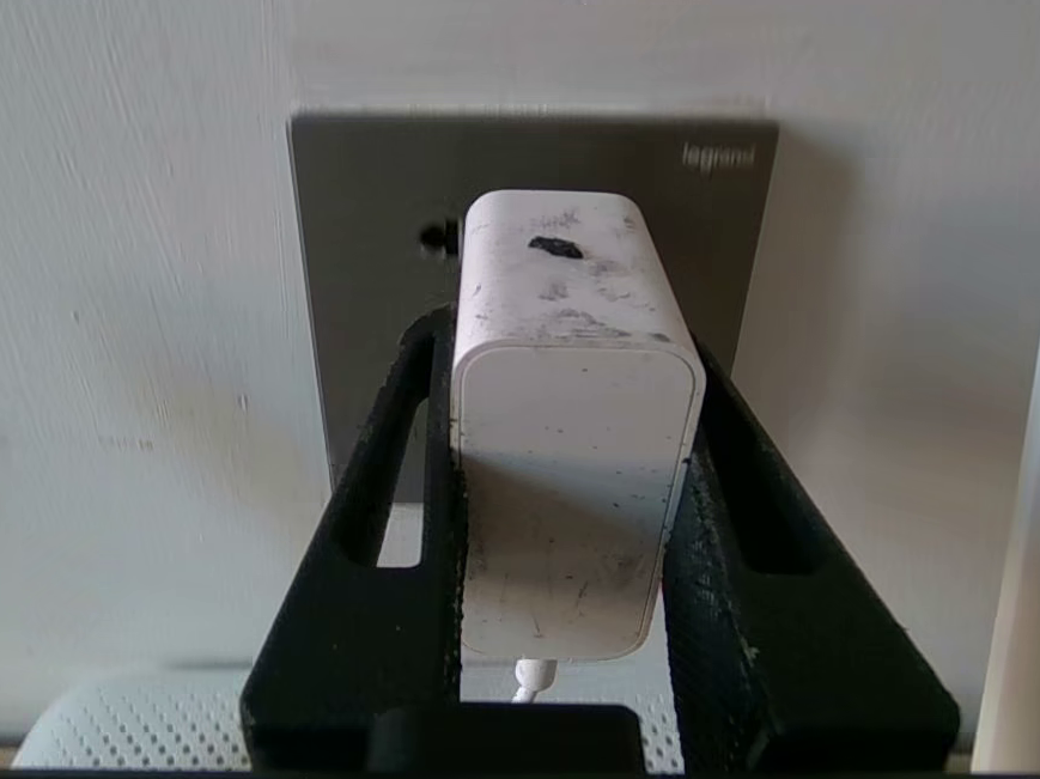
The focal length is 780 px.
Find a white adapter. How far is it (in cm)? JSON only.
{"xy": [575, 366], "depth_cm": 9.2}
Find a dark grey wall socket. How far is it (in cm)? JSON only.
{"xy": [394, 171], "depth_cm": 15.7}
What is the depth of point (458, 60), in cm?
15.3
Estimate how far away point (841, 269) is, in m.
0.175
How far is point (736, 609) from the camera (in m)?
0.076
